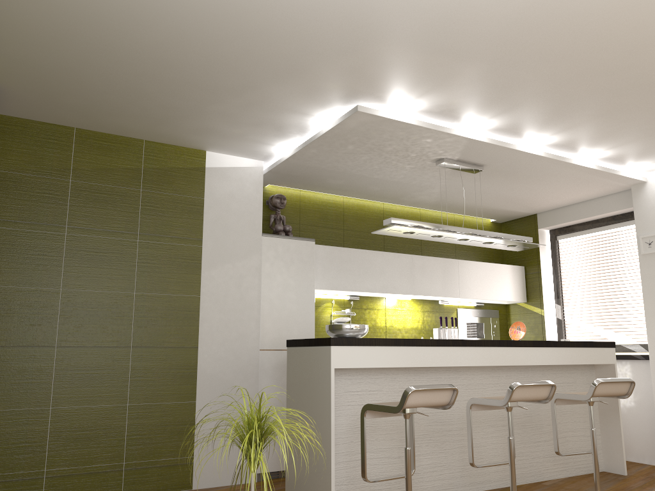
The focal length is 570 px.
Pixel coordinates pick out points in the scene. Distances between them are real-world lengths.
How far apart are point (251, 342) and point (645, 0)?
11.9 ft

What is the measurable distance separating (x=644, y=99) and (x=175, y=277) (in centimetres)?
370

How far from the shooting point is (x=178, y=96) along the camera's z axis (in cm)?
386

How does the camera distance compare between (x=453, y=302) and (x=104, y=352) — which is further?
(x=453, y=302)

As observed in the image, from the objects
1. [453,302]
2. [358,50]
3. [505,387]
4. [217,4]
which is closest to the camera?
[217,4]

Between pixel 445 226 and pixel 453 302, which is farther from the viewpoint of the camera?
pixel 453 302

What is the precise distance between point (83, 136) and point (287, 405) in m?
2.58

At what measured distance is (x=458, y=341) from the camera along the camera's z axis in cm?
418

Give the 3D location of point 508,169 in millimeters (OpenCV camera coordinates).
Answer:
(1635, -689, 5115)

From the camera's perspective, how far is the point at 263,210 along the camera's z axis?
18.4ft

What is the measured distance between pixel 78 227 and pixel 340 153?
2.13m

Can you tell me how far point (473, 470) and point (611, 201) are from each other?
3.28m

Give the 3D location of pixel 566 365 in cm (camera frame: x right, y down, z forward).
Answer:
(212, 106, 503)

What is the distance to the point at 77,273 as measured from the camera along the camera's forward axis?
422 cm

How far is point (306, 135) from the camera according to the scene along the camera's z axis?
454 cm

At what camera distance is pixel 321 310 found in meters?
5.73

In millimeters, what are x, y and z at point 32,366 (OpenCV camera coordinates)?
(-2069, 850, 3976)

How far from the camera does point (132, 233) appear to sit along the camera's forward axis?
446 cm

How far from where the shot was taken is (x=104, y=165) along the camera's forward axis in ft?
14.6

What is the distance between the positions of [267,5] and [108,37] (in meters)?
0.96

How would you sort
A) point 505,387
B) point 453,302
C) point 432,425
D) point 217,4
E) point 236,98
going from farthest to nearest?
point 453,302 > point 505,387 > point 432,425 > point 236,98 > point 217,4

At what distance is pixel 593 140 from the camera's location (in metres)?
4.68

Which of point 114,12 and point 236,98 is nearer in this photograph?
point 114,12
